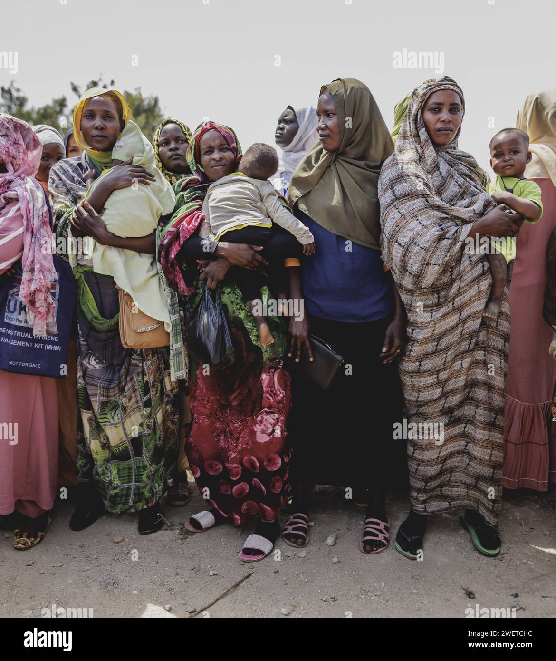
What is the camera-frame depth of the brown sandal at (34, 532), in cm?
287.7
